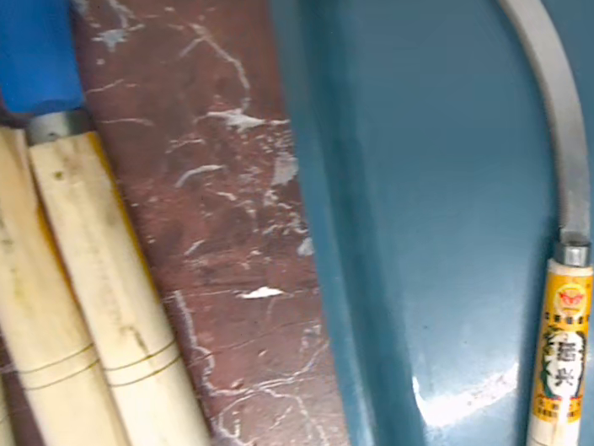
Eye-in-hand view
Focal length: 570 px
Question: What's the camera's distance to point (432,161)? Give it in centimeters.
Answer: Depth: 24.1 cm.

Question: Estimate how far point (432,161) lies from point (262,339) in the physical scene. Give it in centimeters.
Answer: approx 10.0 cm

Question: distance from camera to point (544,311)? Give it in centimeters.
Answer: About 23.7 cm from the camera.

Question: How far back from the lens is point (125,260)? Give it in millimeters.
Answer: Looks like 239 mm.

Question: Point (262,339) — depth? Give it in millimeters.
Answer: 261 mm from the camera.

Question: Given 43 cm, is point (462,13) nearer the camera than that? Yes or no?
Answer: yes

